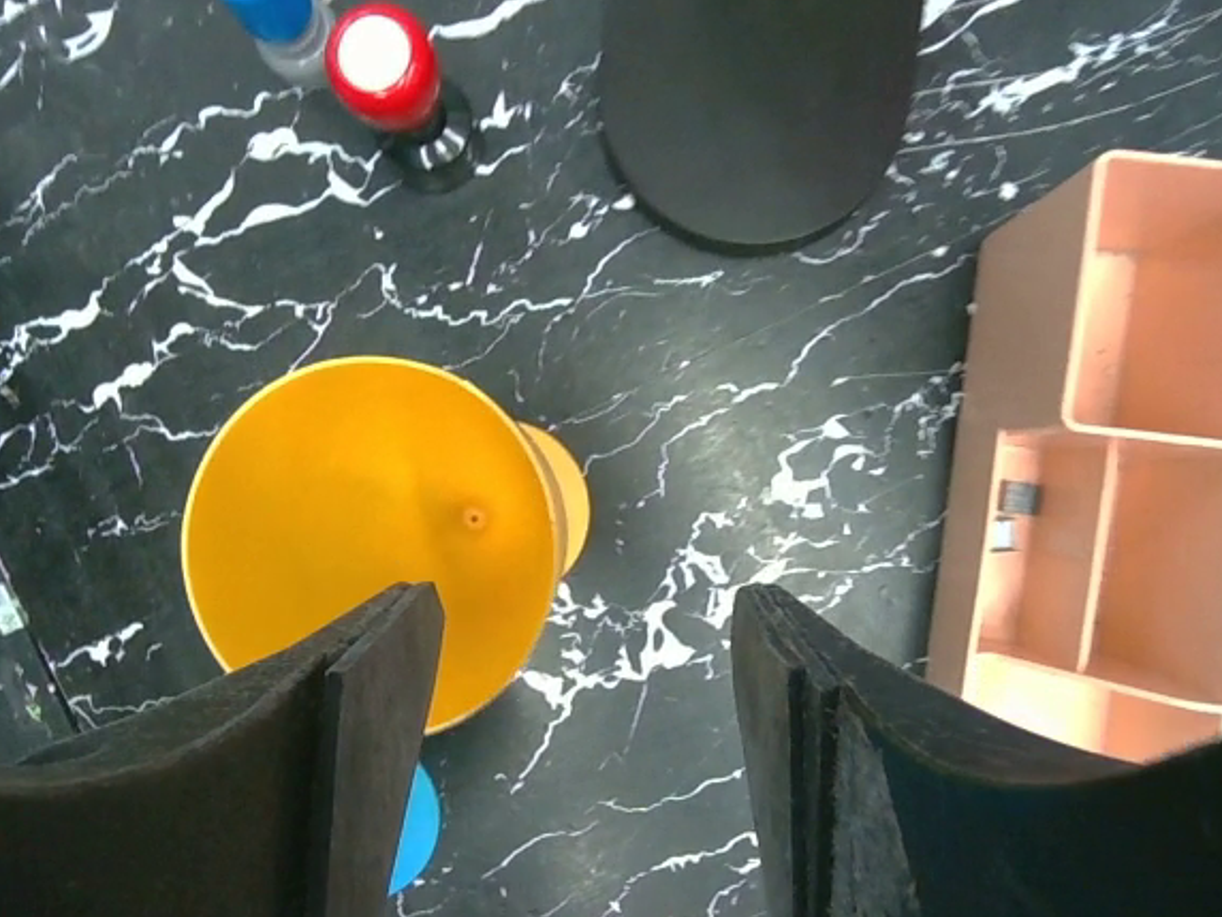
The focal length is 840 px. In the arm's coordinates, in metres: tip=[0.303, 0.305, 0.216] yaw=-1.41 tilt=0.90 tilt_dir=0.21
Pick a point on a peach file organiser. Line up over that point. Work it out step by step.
Peach file organiser: at (1156, 447)
Going straight down, the gripper lands at: (618, 552)
Error right in the picture: about 0.175 m
Error up in the picture: about 0.037 m
Picture right, in the arm's axes = (cos(yaw), sin(yaw)) = (cos(-1.41), sin(-1.41)) = (0.160, -0.987)
Picture up, in the arm's axes = (-sin(yaw), cos(yaw)) = (0.987, 0.160)
Move = error right * picture right + error up * picture up = 0.175 * (0.160, -0.987) + 0.037 * (0.987, 0.160) = (0.065, -0.167) m
Target = tip + move = (0.303, 0.305) + (0.065, -0.167) = (0.368, 0.138) m
Distance to move = sqrt(0.065^2 + (-0.167)^2) = 0.179 m
Lined up to begin with (within 0.02 m)? 0.179 >= 0.02, so no
